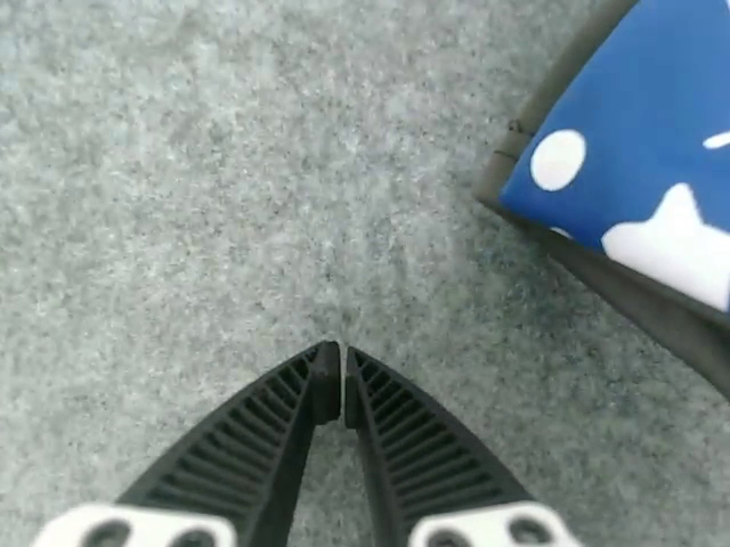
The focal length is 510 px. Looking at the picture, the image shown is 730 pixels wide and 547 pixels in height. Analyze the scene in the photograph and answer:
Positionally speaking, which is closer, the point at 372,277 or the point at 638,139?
the point at 638,139

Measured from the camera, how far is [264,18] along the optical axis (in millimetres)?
148

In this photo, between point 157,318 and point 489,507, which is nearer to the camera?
point 489,507

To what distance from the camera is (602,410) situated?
13.8 cm

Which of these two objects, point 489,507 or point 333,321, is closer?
point 489,507

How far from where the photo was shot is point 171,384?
0.440ft

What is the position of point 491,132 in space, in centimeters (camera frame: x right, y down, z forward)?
(3.3, -4.1, 14.8)

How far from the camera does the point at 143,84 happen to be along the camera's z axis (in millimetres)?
144

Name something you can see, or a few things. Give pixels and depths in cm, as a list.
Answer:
- blue shirt (639, 137): 9.8 cm

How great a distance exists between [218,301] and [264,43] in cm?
7.4

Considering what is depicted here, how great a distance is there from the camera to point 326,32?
0.487ft

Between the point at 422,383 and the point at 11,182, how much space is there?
0.124 m

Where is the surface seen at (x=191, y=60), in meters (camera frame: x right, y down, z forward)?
(-0.052, -0.060, 0.146)

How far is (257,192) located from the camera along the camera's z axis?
142 millimetres

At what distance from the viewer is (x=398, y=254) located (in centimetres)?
14.2

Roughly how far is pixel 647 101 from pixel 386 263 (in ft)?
0.235

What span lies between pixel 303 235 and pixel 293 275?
0.037 ft

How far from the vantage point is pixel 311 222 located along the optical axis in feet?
0.466
